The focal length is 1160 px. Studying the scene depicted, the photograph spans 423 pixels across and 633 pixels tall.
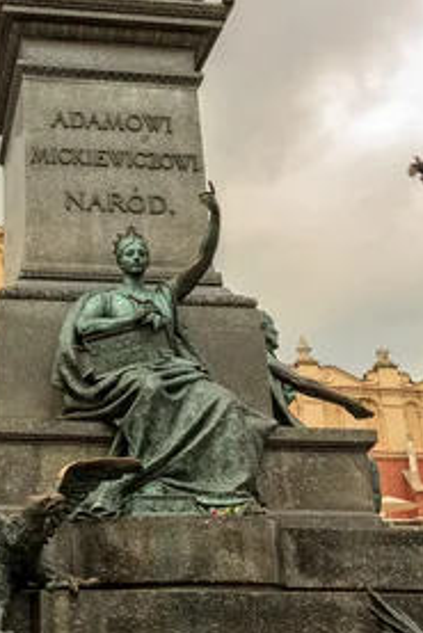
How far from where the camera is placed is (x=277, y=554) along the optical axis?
17.2 feet

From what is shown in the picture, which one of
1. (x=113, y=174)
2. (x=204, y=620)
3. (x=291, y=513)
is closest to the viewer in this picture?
(x=204, y=620)

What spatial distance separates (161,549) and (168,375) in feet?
3.19

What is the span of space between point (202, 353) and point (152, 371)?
67 centimetres

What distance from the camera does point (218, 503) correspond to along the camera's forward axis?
17.7 ft

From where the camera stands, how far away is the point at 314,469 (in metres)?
6.03

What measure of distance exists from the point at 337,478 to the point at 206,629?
1.43m

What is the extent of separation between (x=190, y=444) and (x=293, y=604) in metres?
0.92

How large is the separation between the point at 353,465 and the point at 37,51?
126 inches

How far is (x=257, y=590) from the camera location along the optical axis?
5092 mm

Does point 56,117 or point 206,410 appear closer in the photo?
point 206,410

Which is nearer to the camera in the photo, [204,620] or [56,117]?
[204,620]

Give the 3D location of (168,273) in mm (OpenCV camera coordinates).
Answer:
(-252, -252, 6743)

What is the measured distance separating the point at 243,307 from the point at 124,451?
4.41 feet

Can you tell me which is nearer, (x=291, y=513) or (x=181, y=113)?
(x=291, y=513)

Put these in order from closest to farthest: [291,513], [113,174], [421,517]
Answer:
[291,513]
[113,174]
[421,517]

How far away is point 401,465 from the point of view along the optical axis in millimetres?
42745

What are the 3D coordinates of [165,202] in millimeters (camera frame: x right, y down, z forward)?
(-272, -679, 6894)

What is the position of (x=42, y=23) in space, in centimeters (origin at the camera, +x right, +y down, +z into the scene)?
(-107, -184, 714)

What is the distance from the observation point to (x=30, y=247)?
6.62m

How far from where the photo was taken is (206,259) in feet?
20.0

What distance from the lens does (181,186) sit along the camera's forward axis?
274 inches

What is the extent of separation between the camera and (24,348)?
6.23 meters
